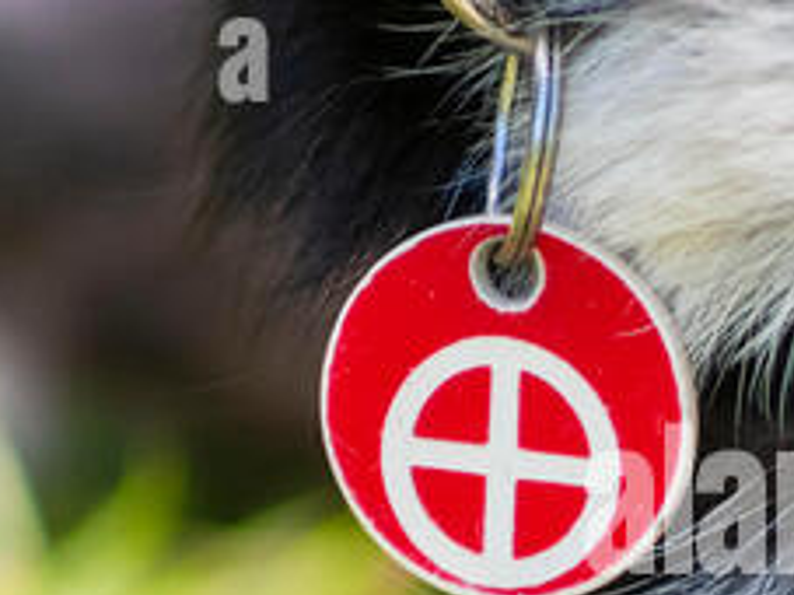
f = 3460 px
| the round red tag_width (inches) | 1.2 |
